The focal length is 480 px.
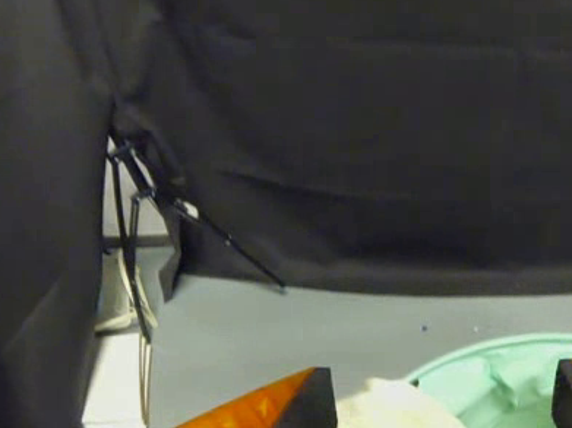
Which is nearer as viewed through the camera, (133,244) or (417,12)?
(417,12)

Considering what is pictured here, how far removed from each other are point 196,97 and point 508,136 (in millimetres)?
599

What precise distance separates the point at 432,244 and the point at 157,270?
686 millimetres

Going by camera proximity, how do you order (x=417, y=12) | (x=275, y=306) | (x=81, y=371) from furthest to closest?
(x=275, y=306), (x=81, y=371), (x=417, y=12)

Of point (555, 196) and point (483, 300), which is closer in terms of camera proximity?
point (555, 196)

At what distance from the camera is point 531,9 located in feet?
1.928

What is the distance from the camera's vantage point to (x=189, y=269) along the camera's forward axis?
3.844 ft

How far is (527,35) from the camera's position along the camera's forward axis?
0.620 meters

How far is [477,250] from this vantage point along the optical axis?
3.164ft

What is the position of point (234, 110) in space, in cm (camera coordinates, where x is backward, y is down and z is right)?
(-88.7, -22.1, -10.6)

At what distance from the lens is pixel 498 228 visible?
0.901 meters

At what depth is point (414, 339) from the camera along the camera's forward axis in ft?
3.056

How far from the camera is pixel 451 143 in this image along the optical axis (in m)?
0.804

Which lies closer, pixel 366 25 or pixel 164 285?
pixel 366 25

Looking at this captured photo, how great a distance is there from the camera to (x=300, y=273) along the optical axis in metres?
1.094

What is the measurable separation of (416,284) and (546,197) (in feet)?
1.219

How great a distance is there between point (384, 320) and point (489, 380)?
22.25 inches

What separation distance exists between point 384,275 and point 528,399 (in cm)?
63.1

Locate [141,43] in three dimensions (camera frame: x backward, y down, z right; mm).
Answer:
(-779, -332, -286)

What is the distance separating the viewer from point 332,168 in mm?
919

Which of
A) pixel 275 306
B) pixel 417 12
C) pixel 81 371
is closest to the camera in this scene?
pixel 417 12

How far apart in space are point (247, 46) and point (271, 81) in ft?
0.280

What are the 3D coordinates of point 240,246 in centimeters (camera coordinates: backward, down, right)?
(-108.7, 8.4, -10.8)
